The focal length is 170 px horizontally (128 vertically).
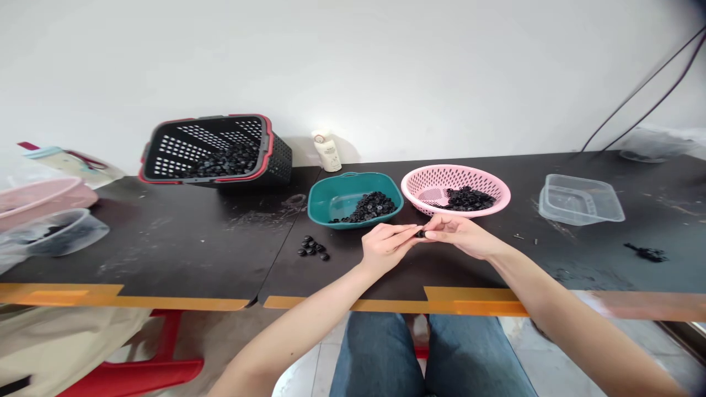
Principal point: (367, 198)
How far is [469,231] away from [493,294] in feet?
0.53

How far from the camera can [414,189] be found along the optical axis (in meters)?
0.52

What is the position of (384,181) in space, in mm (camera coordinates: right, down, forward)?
(45, -62, 470)

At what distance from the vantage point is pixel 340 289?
0.898ft

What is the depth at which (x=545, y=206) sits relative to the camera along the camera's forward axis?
409 millimetres

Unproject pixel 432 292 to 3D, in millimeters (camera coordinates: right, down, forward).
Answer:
(112, 216, 303)

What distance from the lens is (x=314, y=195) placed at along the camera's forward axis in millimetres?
443

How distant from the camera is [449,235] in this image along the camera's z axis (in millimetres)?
267

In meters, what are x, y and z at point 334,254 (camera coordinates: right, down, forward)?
(-0.076, 0.164, 0.390)

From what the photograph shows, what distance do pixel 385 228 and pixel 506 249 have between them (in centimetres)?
18.1

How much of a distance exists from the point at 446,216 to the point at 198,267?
53.5 centimetres

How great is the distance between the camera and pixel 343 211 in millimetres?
476

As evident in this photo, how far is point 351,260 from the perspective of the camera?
1.243 feet

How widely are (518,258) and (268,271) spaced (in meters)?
0.45

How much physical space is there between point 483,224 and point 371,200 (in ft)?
0.93

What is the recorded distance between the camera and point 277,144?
0.52 m

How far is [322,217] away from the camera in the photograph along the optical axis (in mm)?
424
